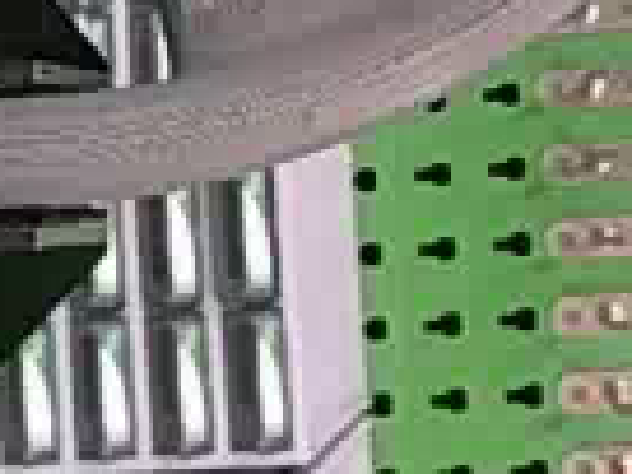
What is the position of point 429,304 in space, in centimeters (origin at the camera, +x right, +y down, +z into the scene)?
(7.6, 4.4, 66.4)

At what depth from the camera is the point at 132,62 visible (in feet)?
1.80

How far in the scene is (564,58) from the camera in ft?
2.09

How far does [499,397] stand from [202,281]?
0.741 feet

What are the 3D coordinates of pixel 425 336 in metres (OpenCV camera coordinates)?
(0.074, 0.065, 0.665)

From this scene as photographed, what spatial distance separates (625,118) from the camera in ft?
2.06

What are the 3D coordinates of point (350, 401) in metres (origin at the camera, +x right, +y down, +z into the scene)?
(0.024, 0.099, 0.623)

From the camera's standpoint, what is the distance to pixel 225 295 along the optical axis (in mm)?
535

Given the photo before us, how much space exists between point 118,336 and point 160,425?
5.1 centimetres

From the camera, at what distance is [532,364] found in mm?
648

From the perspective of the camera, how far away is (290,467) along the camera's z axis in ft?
1.77

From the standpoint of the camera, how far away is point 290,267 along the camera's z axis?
53.2 cm

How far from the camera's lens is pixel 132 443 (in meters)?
0.56

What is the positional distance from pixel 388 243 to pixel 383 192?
0.03m

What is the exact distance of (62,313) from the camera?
1.846 feet
